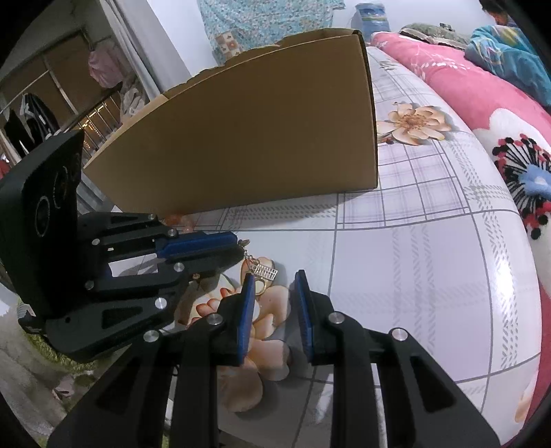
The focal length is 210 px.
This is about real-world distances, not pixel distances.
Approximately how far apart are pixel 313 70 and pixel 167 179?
13.8 centimetres

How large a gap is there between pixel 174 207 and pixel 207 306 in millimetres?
109

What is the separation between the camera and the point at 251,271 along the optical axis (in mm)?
143

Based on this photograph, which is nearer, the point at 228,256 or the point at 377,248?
the point at 377,248

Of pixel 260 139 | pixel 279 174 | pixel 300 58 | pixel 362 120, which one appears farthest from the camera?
pixel 279 174

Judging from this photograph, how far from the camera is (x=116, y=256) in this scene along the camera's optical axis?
0.126 meters

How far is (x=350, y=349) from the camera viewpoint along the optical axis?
62 millimetres

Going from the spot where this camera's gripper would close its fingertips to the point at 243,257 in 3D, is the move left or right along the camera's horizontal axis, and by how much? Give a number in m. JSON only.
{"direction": "left", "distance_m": 0.023}

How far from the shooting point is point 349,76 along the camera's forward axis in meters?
0.079

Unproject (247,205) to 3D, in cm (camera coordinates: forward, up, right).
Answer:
(18.2, 1.9, -2.3)

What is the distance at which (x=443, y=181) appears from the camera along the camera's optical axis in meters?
0.113

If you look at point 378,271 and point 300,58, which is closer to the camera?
point 300,58

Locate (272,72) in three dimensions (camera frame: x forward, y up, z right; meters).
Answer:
(0.084, 0.076, 0.000)

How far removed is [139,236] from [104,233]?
35 millimetres

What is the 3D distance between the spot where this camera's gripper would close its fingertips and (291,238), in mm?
36

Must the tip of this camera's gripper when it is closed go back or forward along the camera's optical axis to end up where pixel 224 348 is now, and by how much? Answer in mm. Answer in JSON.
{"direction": "back", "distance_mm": 60}

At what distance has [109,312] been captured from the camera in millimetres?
81

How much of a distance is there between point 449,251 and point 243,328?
117 millimetres

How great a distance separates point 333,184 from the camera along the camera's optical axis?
142 mm

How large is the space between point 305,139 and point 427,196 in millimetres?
91

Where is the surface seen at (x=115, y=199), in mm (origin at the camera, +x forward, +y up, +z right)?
(198, 33, -187)

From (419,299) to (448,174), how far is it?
0.095 m

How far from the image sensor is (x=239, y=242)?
162 millimetres

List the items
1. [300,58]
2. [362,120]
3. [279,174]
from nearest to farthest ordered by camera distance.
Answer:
[300,58] < [362,120] < [279,174]

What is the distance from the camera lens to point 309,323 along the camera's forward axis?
8.0 cm

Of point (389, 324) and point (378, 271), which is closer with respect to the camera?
point (389, 324)

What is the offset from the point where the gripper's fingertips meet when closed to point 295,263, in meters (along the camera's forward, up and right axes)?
(0.006, 0.014, 0.013)
